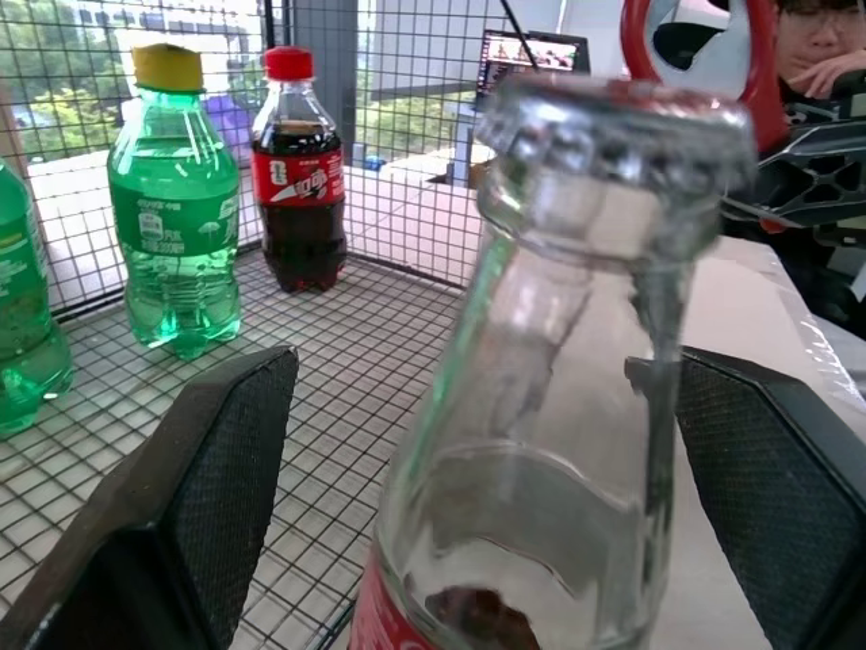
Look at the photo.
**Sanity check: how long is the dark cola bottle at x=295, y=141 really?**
156 millimeters

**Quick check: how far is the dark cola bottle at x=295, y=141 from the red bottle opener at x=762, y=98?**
262 millimeters

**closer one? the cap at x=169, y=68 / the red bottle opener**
the red bottle opener

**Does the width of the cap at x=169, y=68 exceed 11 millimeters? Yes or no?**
yes

